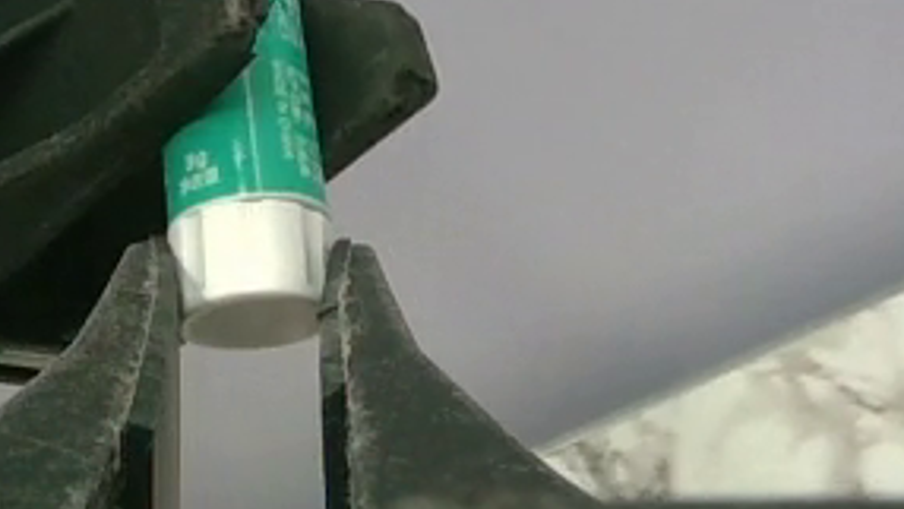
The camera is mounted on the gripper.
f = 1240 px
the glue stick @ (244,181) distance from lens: 0.139 metres
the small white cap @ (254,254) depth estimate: 0.135 metres
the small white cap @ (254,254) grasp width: 0.016 metres
